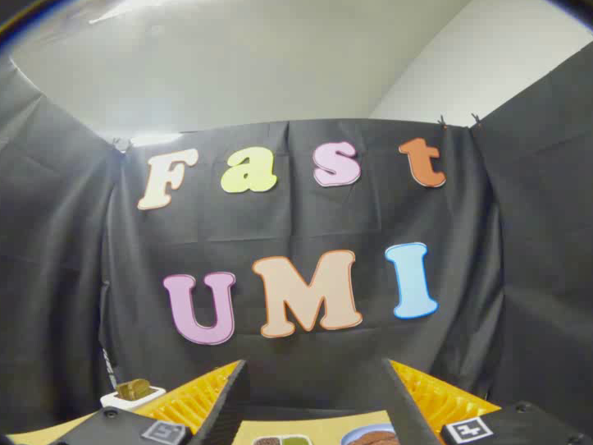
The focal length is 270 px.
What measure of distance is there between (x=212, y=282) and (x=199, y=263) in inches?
3.97

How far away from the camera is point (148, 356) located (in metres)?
0.846

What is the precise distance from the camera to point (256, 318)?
0.853 metres

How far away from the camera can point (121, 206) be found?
115.1cm

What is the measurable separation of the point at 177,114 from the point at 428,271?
5.092 ft

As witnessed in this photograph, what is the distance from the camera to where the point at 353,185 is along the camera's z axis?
3.272 feet

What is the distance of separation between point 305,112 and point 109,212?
48.10 inches

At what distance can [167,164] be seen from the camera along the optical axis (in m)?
1.202

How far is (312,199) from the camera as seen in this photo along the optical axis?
0.998m

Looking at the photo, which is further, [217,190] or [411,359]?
[217,190]

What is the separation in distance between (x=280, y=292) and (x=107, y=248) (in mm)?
880

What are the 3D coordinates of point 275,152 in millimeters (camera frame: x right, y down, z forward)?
(-94, -344, 1113)

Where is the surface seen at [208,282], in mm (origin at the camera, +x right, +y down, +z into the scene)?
(-326, 239, 928)

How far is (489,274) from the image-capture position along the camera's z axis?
752 millimetres

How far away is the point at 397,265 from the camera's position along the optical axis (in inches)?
33.60

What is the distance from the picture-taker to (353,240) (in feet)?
3.001

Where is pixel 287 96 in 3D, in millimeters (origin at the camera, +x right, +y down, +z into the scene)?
(-66, -809, 1351)

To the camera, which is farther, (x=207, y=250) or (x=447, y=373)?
(x=207, y=250)

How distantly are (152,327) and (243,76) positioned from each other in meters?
1.407

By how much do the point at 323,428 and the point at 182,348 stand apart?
0.615m
